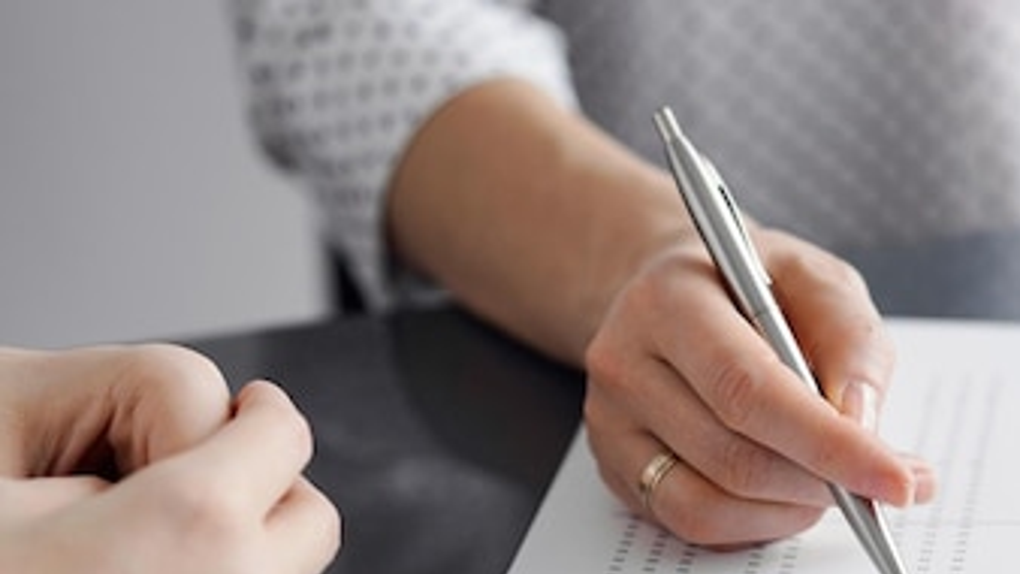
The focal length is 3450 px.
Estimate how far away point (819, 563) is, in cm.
80.3
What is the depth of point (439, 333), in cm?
97.2
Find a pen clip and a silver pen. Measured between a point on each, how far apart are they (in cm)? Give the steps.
Pen clip: pixel (737, 228), depth ≈ 82.6 cm
Silver pen: pixel (765, 318), depth ≈ 81.7 cm
Difference in the image plane ≈ 2.3 cm
Depth difference = 82.6 − 81.7 = 0.9 cm
Straight-line distance = √(difference in the image plane² + depth difference²) = √(2.3² + 0.9²) = 2.5 cm
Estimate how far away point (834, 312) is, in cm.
83.3
